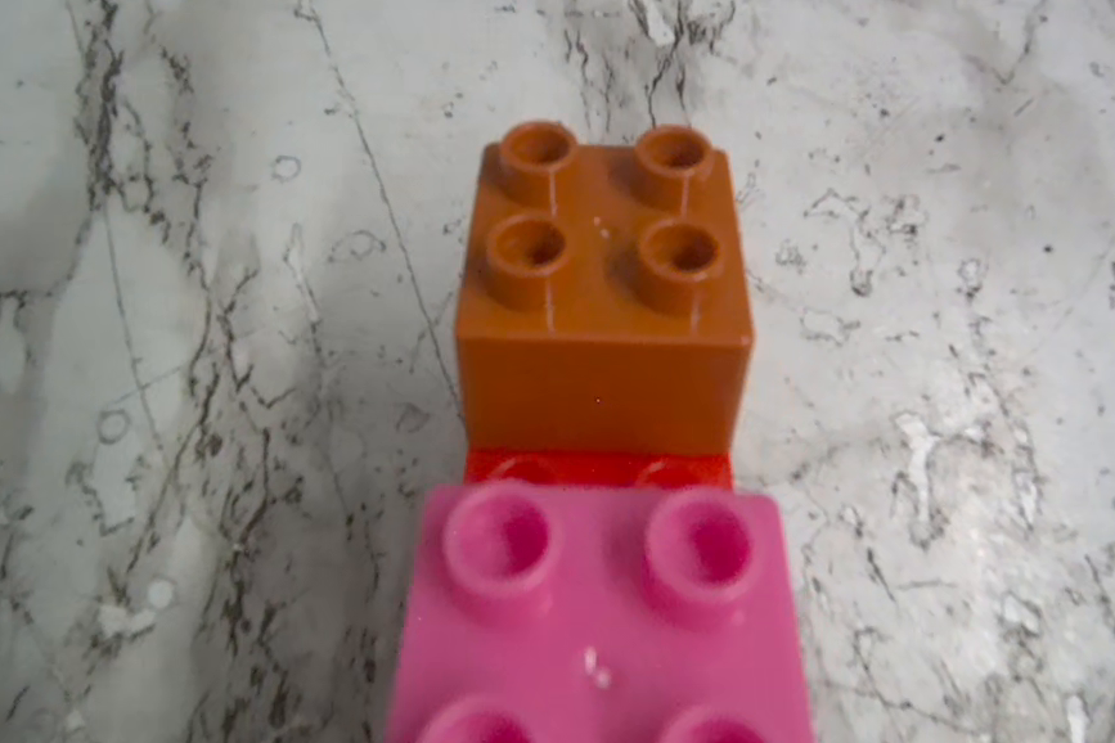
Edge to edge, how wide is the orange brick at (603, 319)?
Close to 3 centimetres.
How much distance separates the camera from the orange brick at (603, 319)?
Roughly 9 centimetres from the viewpoint.
